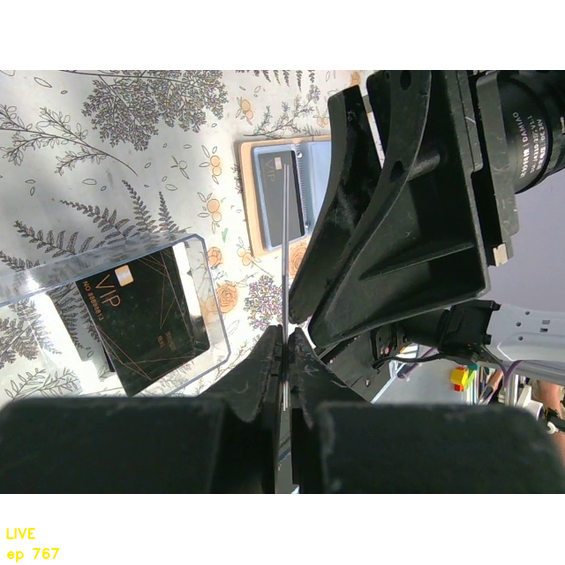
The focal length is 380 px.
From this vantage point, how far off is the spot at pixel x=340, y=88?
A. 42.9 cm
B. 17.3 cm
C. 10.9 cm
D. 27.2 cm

A.

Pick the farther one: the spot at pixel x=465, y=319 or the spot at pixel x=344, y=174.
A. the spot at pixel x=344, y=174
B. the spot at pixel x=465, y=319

B.

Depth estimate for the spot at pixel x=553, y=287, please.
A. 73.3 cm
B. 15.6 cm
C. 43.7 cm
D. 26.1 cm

A.

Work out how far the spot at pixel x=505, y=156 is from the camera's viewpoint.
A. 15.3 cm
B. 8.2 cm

A.

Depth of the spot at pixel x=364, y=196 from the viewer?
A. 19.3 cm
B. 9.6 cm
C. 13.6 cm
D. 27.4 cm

A.

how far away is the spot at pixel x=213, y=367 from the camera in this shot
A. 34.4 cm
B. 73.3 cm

A.

